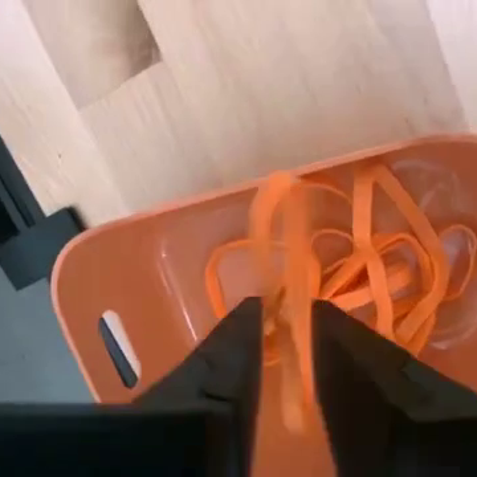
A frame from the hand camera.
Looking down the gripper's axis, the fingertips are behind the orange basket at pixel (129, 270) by 6.6 cm.
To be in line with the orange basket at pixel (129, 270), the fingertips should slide 6.0 cm left.
